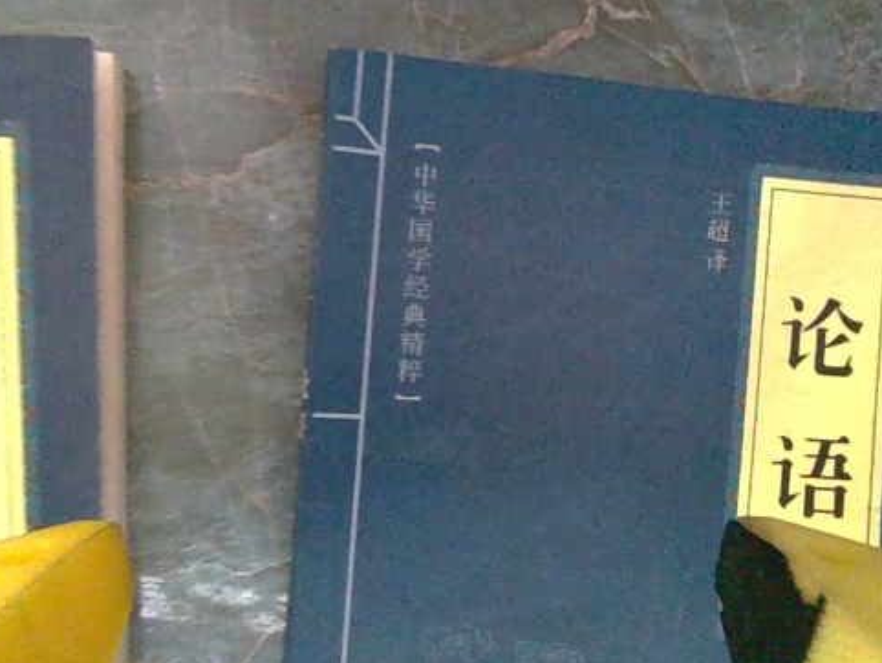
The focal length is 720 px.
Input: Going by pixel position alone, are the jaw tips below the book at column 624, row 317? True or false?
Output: True.
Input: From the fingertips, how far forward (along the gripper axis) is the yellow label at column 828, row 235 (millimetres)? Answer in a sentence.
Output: Looking down the gripper's axis, the fingertips are behind the yellow label at column 828, row 235 by 69 millimetres.
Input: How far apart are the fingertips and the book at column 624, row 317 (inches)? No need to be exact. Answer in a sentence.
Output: The straight-line distance between the gripper tips and the book at column 624, row 317 is 3 inches.
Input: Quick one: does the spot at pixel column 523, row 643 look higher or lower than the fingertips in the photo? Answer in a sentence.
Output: In the photo, the spot at pixel column 523, row 643 appears lower than the fingertips.
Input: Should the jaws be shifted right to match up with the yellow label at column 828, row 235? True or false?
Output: true
